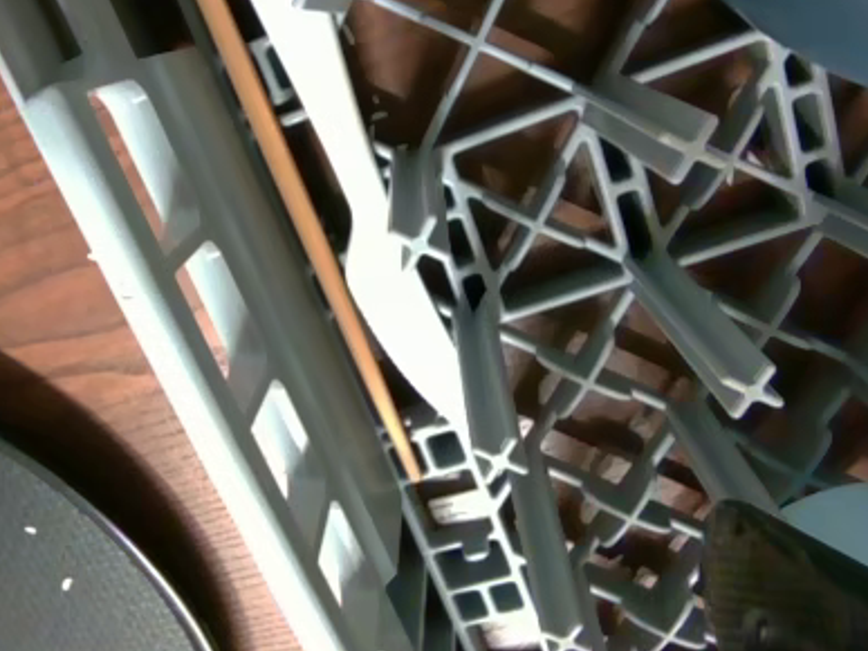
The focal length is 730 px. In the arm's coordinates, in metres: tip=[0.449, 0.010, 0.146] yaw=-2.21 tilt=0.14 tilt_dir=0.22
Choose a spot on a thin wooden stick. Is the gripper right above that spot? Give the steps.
Thin wooden stick: at (285, 176)
Where the gripper would land: (378, 277)
Error right in the picture ~ -0.027 m
Error up in the picture ~ 0.028 m
Picture right, in the arm's axes = (cos(yaw), sin(yaw)) = (cos(-2.21), sin(-2.21)) = (-0.597, -0.803)
Picture up, in the arm's axes = (-sin(yaw), cos(yaw)) = (0.803, -0.597)
Move = error right * picture right + error up * picture up = -0.027 * (-0.597, -0.803) + 0.028 * (0.803, -0.597) = (0.039, 0.005) m
Target = tip + move = (0.449, 0.010) + (0.039, 0.005) = (0.488, 0.015) m
Length of the move = sqrt(0.039**2 + 0.005**2) = 0.039 m
Lined up (within 0.02 m)? 0.039 >= 0.02, so no
